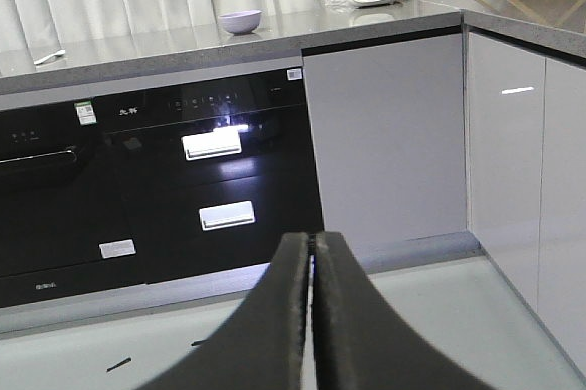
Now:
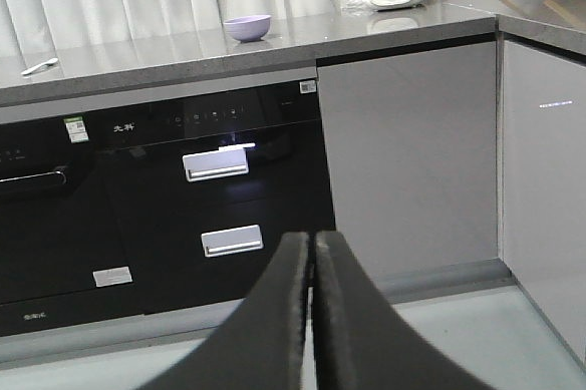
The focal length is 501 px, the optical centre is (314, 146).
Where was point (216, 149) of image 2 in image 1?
[211, 131]
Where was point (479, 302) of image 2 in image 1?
[450, 270]
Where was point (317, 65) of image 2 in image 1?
[303, 55]
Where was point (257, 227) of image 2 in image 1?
[249, 202]
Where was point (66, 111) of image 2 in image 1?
[77, 97]
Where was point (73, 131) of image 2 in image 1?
[83, 115]
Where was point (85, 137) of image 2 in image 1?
[93, 120]
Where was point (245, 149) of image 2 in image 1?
[238, 131]
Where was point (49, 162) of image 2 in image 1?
[61, 143]
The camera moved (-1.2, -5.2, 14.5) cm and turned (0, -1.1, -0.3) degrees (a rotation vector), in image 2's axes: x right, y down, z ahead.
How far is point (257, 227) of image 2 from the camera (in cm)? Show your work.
In image 1: (249, 202)
Lens distortion: small
Corrected for the turn = (249, 202) rotated by (0, 1.1, 0.3) degrees = (258, 202)
Shift in y = 202 − 227 = -25 px
Pixels from centre = 202 − 146 = 56 px
Depth = (focal length × move down − pixels from centre × move ahead) / shift = (501 × (-5.2) − 56 × 14.5) / (-25) = (-2605.2 − 812) / (-25) = -3417.2 / (-25) = 136.7 cm
